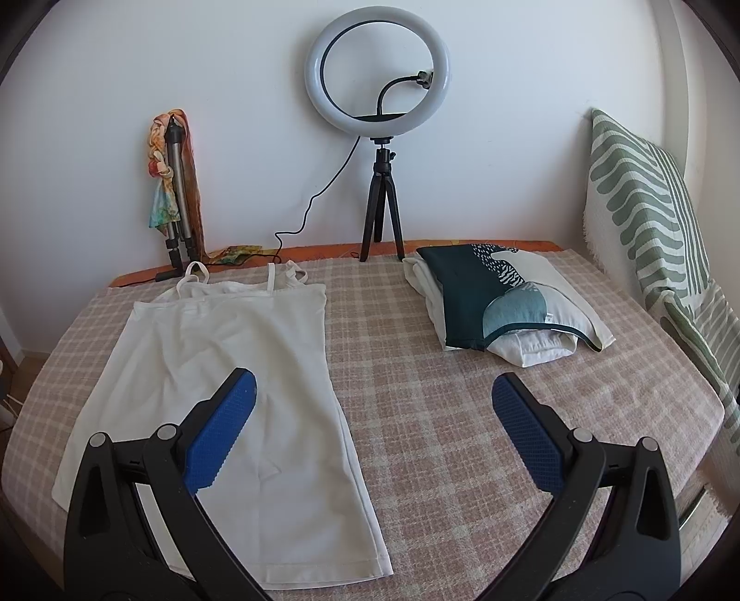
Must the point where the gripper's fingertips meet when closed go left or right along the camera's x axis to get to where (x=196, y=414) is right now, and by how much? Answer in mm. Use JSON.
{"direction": "left", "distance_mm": 57}

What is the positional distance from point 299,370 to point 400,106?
1.608 feet

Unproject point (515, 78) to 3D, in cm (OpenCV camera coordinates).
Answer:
(31.9, -47.7, 43.7)

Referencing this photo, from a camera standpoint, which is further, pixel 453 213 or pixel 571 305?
pixel 453 213

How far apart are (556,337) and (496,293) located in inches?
3.99

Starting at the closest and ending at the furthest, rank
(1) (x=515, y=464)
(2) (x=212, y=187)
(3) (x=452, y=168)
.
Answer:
(1) (x=515, y=464)
(2) (x=212, y=187)
(3) (x=452, y=168)

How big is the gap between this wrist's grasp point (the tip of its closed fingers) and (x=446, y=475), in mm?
149

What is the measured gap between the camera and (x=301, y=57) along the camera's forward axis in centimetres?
38.3

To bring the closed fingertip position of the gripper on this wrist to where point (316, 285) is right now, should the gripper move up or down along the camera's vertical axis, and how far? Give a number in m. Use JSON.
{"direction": "up", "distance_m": 0.047}

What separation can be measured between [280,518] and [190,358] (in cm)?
22.5

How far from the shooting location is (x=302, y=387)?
0.27m

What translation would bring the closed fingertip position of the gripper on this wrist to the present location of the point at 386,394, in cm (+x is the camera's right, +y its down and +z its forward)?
(1.4, 6.6, 14.7)

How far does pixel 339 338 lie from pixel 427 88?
466 mm

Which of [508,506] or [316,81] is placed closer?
[508,506]

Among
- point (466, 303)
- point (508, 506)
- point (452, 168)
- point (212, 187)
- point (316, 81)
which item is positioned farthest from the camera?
point (452, 168)

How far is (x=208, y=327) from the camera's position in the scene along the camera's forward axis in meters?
0.35

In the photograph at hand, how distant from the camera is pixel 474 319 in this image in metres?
0.29

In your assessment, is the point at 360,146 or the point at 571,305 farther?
the point at 360,146

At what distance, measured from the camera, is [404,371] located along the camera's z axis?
302 mm

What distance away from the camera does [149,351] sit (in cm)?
30.1

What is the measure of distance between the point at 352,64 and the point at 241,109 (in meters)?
0.23

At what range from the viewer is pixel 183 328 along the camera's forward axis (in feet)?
1.11

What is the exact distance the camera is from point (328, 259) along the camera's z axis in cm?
53.7

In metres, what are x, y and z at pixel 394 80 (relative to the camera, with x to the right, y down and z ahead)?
(0.039, -0.370, 0.393)

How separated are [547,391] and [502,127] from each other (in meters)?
0.55

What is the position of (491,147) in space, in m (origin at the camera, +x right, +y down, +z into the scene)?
(0.265, -0.321, 0.530)

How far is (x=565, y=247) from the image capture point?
0.70m
